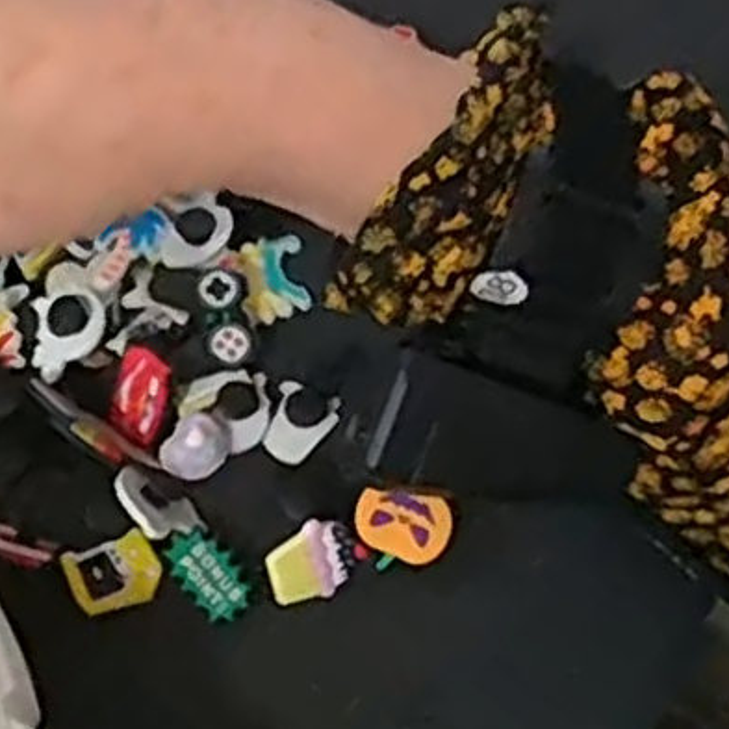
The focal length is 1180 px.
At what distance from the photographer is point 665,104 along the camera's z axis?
10.97 inches

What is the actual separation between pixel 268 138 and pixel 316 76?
0.016 metres

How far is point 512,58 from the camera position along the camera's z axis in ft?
0.866

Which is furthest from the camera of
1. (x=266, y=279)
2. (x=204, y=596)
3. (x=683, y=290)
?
(x=266, y=279)

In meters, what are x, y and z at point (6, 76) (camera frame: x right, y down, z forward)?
(-0.072, -0.058, 0.238)

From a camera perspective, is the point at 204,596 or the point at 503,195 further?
the point at 204,596

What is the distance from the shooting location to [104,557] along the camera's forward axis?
301mm

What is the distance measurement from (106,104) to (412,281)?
0.076 meters

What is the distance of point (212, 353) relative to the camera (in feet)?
1.079

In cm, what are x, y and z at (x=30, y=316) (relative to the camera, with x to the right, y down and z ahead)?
(-9.5, -1.4, 33.4)

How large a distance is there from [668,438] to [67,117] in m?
0.157

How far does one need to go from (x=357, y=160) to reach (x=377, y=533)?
0.104 meters

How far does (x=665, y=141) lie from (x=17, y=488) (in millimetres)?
184

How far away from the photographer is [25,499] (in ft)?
1.015

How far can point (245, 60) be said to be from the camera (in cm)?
24.6

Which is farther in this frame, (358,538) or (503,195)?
(358,538)

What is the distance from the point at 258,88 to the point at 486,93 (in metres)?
0.049

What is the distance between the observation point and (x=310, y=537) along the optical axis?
0.305m

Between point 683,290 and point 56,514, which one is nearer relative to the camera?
point 683,290

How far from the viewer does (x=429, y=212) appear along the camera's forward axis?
0.259 m

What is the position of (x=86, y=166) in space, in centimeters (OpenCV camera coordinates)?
(-5.8, -4.1, 24.6)

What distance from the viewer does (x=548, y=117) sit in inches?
10.41

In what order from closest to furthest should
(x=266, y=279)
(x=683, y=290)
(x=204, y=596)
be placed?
(x=683, y=290) → (x=204, y=596) → (x=266, y=279)
